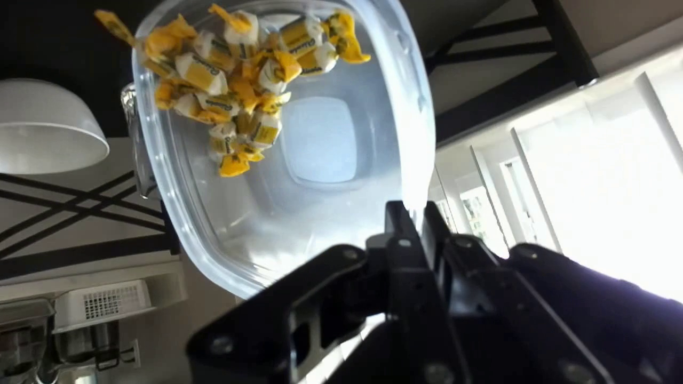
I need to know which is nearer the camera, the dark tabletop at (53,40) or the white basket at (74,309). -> the dark tabletop
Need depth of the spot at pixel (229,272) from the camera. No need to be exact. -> 8 inches
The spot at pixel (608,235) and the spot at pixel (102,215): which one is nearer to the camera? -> the spot at pixel (608,235)
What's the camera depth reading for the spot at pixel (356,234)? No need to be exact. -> 9 inches
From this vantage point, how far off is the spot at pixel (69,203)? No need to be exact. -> 45 inches
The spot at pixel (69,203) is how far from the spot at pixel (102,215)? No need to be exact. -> 4 inches
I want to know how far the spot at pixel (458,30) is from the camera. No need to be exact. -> 28 inches
